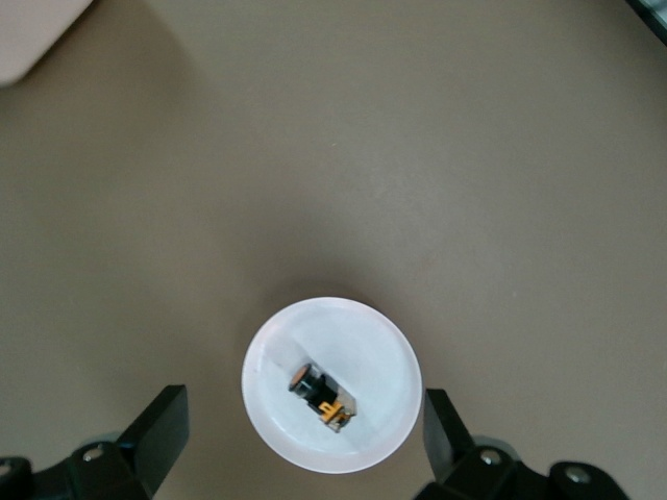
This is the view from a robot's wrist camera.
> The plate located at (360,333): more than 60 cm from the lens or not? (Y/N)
N.
